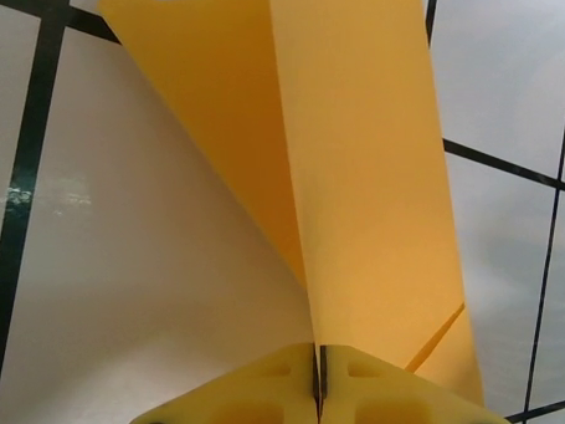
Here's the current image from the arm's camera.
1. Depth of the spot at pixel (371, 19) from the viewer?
approx. 0.129 metres
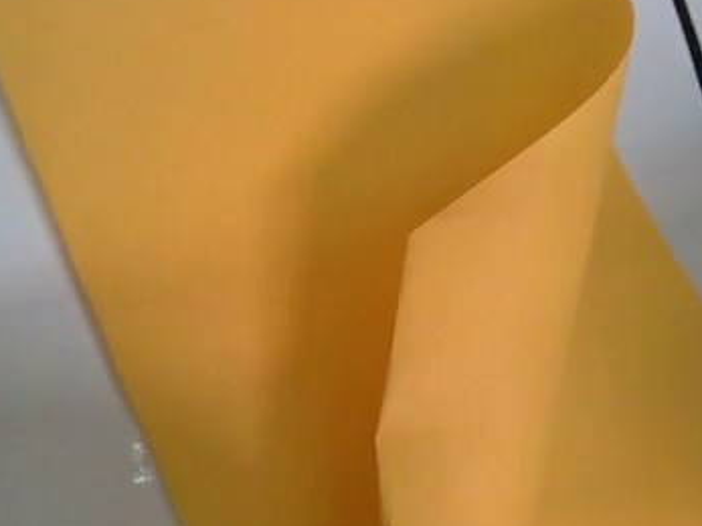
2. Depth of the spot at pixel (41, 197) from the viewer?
approx. 0.104 metres
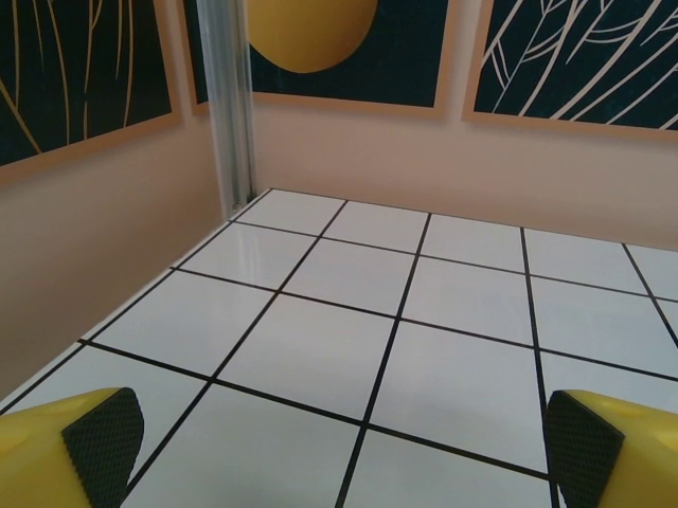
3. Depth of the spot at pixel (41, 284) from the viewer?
approx. 0.299 metres
